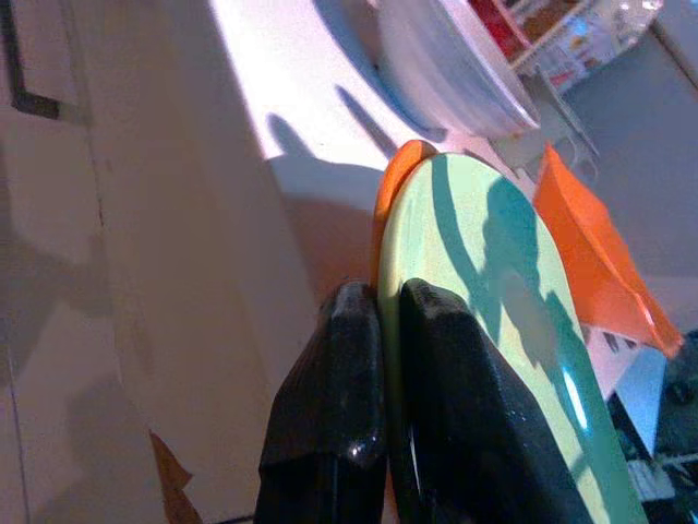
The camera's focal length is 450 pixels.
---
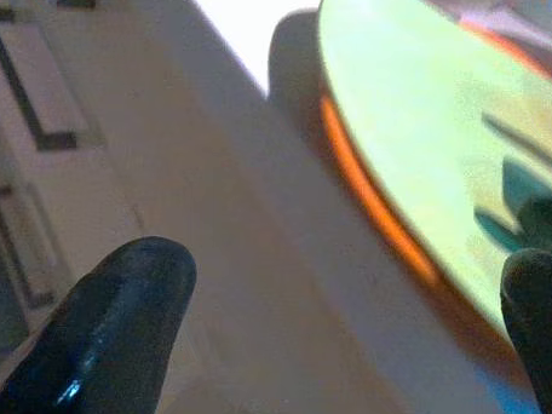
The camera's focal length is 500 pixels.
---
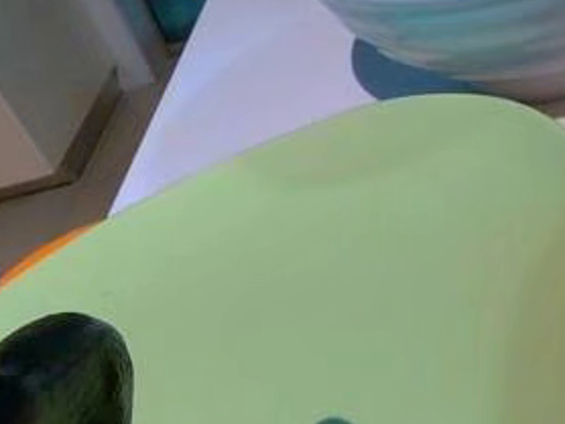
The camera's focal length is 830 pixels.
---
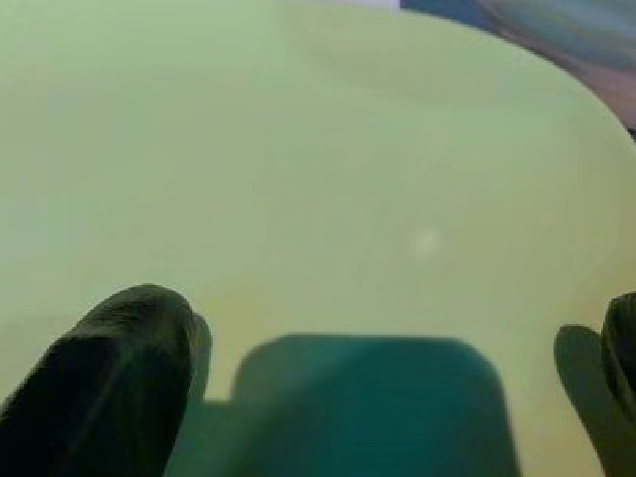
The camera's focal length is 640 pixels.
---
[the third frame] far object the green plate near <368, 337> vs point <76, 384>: green plate near <368, 337>
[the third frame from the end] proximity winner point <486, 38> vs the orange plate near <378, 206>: orange plate near <378, 206>
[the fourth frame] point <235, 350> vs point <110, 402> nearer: point <110, 402>
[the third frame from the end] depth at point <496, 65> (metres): 0.255
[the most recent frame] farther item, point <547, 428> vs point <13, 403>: point <547, 428>
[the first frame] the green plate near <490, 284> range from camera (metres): 0.183
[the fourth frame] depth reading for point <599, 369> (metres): 0.107
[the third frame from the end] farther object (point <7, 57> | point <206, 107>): point <7, 57>
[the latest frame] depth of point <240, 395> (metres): 0.106
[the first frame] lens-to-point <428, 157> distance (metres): 0.143
